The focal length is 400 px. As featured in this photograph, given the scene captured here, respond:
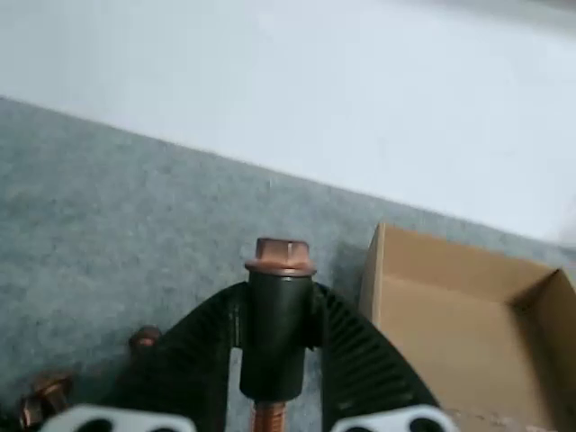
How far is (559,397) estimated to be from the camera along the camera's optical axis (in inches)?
10.54

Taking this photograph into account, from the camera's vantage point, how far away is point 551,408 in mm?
260

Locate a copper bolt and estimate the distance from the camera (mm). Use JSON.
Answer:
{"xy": [281, 256], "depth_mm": 109}

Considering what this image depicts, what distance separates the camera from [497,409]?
0.253 m

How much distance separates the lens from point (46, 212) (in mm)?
337

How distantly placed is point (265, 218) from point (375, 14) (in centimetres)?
21.1

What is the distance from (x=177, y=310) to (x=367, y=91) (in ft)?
0.898

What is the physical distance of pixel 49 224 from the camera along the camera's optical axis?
326 mm

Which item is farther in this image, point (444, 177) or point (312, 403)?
point (444, 177)

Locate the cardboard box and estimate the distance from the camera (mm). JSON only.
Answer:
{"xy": [450, 307], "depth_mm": 323}

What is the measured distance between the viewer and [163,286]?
0.957ft

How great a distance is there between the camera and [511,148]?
402 millimetres

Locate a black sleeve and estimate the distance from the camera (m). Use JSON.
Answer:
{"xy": [274, 337], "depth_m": 0.110}

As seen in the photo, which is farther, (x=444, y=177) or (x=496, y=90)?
(x=444, y=177)

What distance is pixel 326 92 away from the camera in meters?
0.414

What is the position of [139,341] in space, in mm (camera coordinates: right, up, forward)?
(-93, -74, 241)

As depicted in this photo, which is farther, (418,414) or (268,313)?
(268,313)

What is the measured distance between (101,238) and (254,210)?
0.135m

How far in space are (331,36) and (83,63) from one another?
282 mm

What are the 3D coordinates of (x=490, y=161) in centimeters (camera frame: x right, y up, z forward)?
(19.4, 5.6, 41.3)
